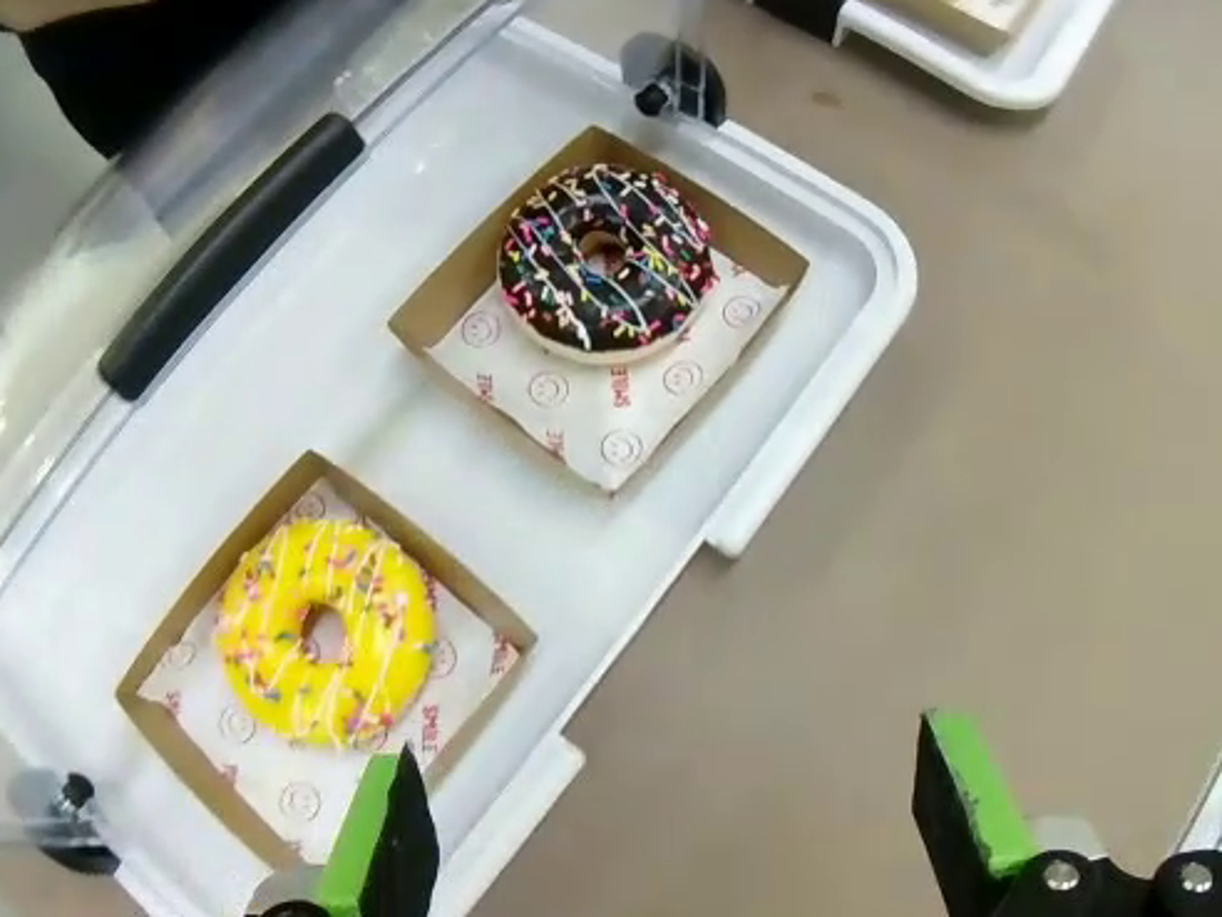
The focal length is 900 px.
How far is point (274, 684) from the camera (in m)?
0.33
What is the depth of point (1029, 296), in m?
0.42
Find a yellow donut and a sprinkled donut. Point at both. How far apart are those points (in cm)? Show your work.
Yellow donut: at (316, 562), depth ≈ 34.1 cm
Sprinkled donut: at (609, 272), depth ≈ 37.6 cm
Offset in the image plane ≈ 16.8 cm
Depth offset = 37.6 - 34.1 = 3.5 cm
Total distance = √(offset in the image plane² + depth offset²) = √(16.8² + 3.5²) = 17.2 cm
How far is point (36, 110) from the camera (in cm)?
154.8
